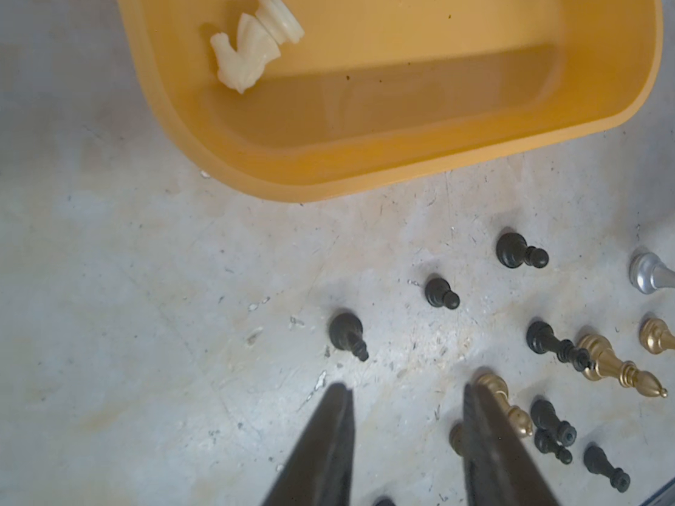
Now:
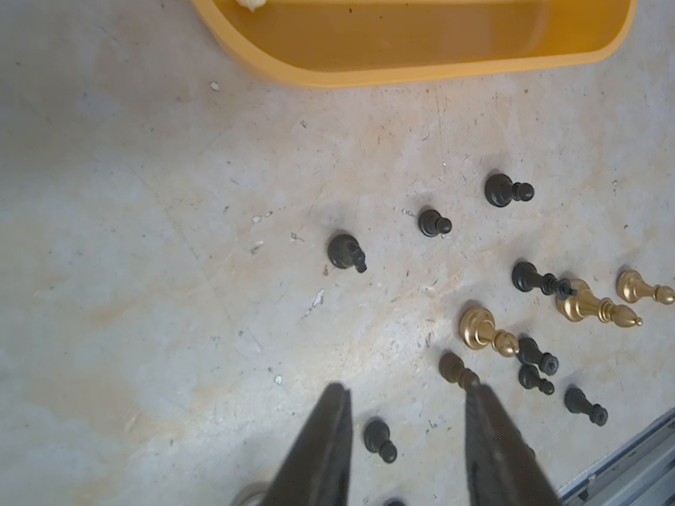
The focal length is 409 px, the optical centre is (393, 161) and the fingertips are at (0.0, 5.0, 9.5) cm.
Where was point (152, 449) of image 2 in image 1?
out of view
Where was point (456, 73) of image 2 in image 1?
[464, 161]
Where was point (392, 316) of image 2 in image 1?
[399, 392]
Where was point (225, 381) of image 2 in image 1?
[225, 475]
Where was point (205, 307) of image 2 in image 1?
[202, 402]
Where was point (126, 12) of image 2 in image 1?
[109, 106]
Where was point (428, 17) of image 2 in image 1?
[432, 75]
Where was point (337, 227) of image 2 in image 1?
[338, 306]
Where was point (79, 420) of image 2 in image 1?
out of view
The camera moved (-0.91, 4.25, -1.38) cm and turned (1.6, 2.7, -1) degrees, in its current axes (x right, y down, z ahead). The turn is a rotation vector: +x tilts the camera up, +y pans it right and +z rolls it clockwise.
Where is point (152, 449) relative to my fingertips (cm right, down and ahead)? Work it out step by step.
In image 1: out of view, so can't triangulate
Depth by eye: about 18.5 cm
Right of the camera: about -11.0 cm
Down from the camera: about 12.2 cm
From the fingertips = (right, down, depth) - fingertips = (-11.0, 12.2, 18.5) - (0.0, 5.0, 9.5) = (-11.0, 7.2, 9.0) cm
Between the fingers? no
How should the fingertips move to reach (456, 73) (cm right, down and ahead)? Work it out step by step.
In image 1: (464, 161)
Lens distortion: small
With the camera's turn undone = (464, 161) rotated by (-1.6, -2.7, 1) degrees = (444, 173)
Disparity in y = 173 - 73 = 100 px
Pixels from centre = 173 - 161 = 12 px
Depth = (focal length * move down - pixels from centre * move ahead) / disparity = (409 * 4.25 - 12 * (-1.38)) / 100 = (1738.25 - (-16.56)) / 100 = 1754.81 / 100 = 17.5 cm
Right of the camera: about 2.7 cm
Down from the camera: about -3.6 cm
From the fingertips = (right, down, depth) - fingertips = (2.7, -3.6, 17.5) - (0.0, 5.0, 9.5) = (2.7, -8.6, 8.0) cm
Between the fingers? no
